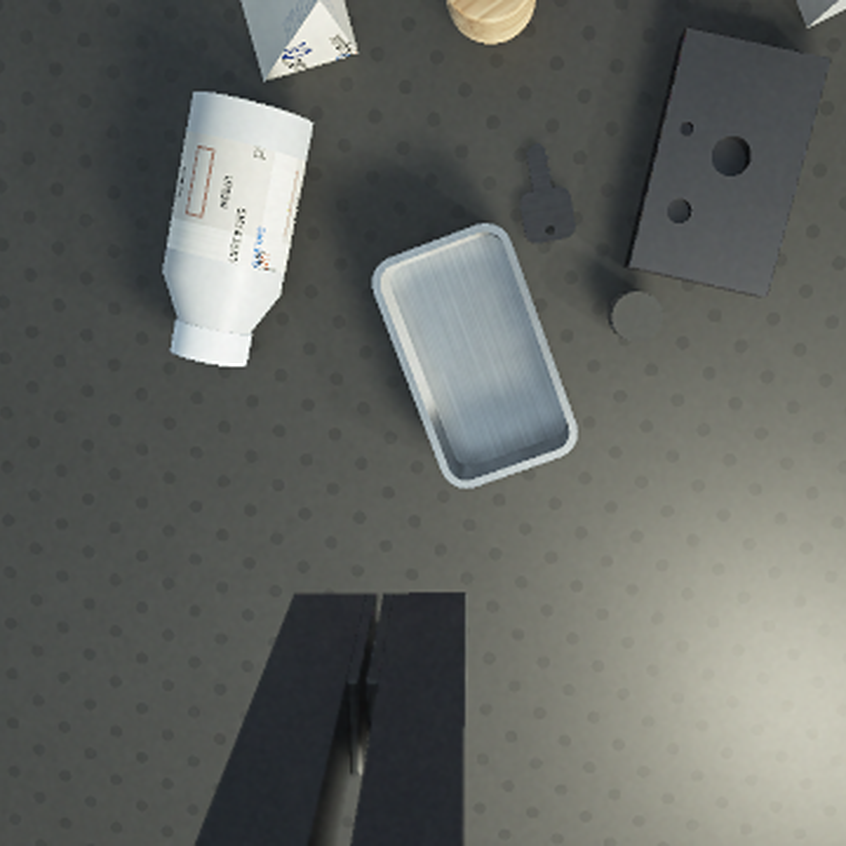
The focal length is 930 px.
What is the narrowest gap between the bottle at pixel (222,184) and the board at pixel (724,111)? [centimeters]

13.3cm

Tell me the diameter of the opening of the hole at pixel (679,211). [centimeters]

1.0cm

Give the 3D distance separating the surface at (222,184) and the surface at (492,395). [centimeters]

13.6cm

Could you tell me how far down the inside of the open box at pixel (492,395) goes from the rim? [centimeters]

2.9cm

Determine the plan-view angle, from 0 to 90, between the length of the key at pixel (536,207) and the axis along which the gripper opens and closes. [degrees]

80°

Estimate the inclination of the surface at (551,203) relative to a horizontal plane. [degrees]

0°

